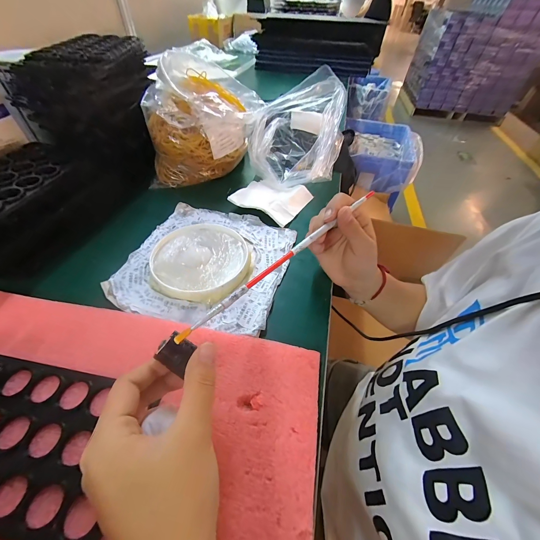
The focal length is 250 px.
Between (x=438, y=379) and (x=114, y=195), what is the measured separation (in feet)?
1.552

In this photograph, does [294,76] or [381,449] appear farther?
[294,76]

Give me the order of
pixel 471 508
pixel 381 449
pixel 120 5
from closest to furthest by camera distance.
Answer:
pixel 471 508
pixel 381 449
pixel 120 5

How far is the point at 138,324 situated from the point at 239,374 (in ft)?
0.392

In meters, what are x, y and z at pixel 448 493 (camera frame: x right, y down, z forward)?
(0.134, 0.168, 0.188)

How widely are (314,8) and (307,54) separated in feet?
2.597

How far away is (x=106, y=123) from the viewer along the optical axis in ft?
1.238

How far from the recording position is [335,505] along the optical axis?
1.129ft

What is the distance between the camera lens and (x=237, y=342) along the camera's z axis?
0.247 metres

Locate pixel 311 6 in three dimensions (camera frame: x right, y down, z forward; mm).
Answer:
(240, -1528, 1450)

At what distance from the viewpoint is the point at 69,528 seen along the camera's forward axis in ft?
0.521

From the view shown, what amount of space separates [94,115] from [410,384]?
1.734ft

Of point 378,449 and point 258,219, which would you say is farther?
point 258,219

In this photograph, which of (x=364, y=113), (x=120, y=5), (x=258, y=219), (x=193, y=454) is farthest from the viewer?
(x=364, y=113)

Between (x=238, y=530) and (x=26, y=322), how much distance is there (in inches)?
10.57

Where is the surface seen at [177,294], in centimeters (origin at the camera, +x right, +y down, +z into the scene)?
(-10.6, 2.8, 28.4)

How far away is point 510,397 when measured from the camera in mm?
177

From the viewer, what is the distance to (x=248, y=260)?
0.320 m

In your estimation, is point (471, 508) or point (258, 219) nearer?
point (471, 508)

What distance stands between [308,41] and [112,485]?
135.1 centimetres

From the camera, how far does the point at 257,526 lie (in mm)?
164

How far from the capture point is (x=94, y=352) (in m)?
0.237

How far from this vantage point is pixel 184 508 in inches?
4.94
